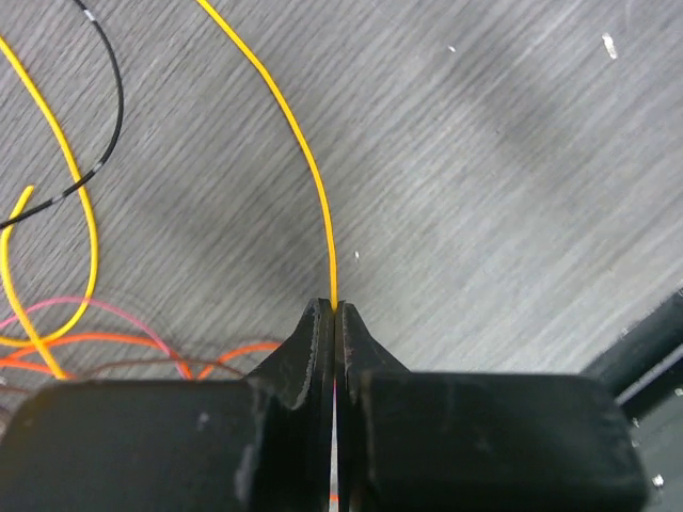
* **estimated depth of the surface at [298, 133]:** 13.9 centimeters
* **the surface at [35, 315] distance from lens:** 15.1 centimeters
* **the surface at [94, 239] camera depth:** 14.5 centimeters
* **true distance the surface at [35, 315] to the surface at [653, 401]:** 26.0 centimeters
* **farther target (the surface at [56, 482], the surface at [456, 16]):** the surface at [456, 16]
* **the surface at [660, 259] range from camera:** 16.5 centimeters
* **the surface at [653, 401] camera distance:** 18.8 centimeters
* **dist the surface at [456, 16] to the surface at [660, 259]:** 12.3 centimeters
